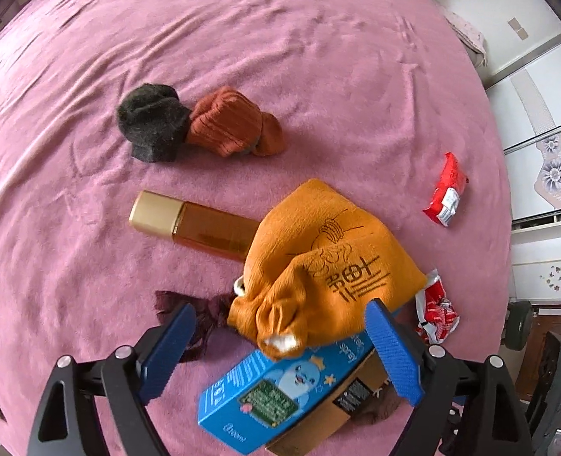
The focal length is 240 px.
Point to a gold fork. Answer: I can't see the gold fork here.
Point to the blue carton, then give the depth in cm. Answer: 279,391, 12 centimetres
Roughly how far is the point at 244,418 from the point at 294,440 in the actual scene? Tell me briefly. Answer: Estimated: 5 centimetres.
